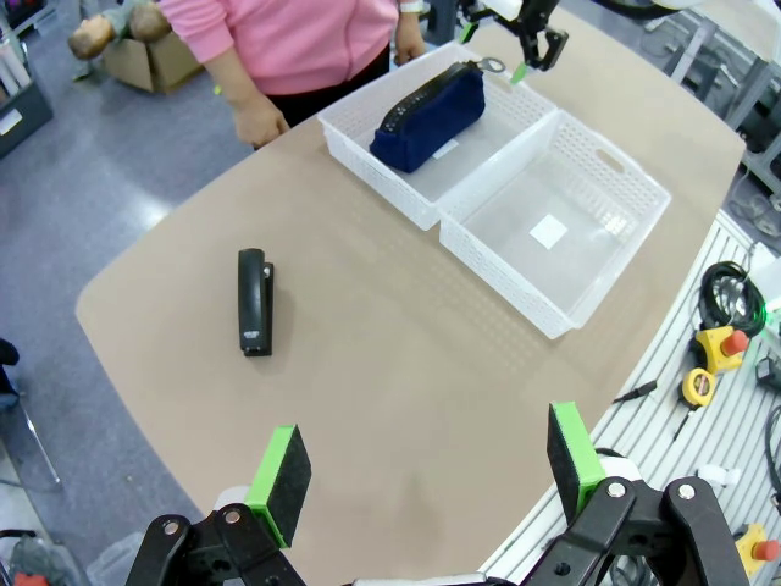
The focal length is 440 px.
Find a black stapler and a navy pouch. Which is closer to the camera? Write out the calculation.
Black stapler: pixel (256, 274), depth ≈ 47.9 cm
Navy pouch: pixel (448, 103), depth ≈ 59.6 cm
Compare the depths: 47.9 < 59.6
Closer: black stapler
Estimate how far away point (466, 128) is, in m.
0.658
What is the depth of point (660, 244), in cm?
59.7
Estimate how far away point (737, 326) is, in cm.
66.5
